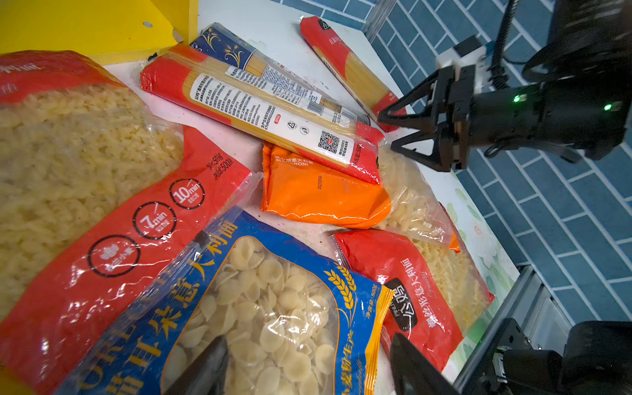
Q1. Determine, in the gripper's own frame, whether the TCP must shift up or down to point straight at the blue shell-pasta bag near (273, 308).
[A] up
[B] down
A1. [B] down

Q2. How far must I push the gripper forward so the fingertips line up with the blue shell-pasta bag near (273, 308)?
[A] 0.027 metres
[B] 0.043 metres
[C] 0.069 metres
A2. [C] 0.069 metres

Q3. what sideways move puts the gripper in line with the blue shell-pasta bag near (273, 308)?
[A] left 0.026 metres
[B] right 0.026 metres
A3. [A] left 0.026 metres

